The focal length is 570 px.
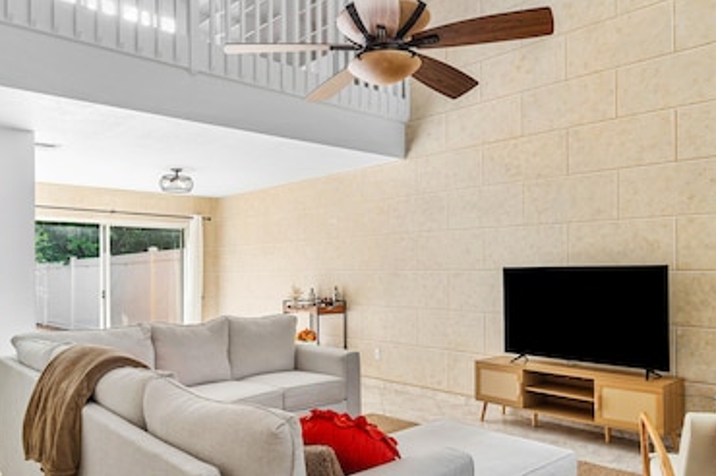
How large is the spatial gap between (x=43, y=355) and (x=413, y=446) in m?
1.79

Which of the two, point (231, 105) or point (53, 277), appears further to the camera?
point (53, 277)

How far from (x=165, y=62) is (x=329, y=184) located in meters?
2.93

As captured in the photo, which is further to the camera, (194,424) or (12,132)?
(12,132)

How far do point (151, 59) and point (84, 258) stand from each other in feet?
15.5

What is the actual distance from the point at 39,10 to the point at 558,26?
3.59 metres

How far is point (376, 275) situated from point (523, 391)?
2058mm

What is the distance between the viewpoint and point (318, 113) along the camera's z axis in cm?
463

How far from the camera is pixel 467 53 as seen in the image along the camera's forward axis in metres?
5.07

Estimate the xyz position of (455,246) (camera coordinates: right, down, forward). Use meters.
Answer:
(0.85, 0.09, 5.13)

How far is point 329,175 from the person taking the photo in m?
6.38

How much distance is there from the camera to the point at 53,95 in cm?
319

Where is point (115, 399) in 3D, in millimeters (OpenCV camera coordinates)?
(-859, 571, 1925)

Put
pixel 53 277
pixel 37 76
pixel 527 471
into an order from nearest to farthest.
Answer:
pixel 527 471 → pixel 37 76 → pixel 53 277

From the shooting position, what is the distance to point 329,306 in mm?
6132

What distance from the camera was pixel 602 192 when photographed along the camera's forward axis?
4237 millimetres

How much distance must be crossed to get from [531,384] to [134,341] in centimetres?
288

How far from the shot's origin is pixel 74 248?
24.3 feet

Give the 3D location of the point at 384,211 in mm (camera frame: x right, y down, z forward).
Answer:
(245, -252, 5799)

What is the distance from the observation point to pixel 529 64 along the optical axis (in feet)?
15.3

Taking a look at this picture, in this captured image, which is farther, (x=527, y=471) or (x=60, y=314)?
(x=60, y=314)

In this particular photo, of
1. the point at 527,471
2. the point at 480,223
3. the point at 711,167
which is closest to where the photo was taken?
the point at 527,471

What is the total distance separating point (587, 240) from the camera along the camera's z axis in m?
4.31
